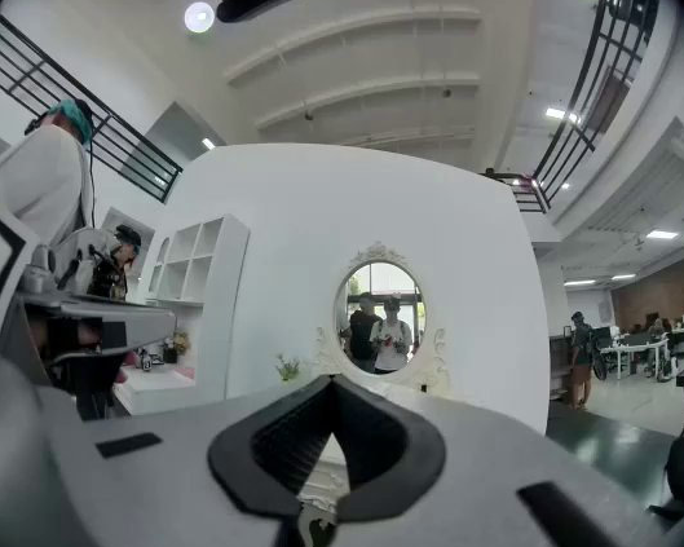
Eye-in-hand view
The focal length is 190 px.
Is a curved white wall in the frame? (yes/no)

yes

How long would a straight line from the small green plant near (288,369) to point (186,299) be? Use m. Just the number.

0.876

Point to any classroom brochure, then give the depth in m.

not visible

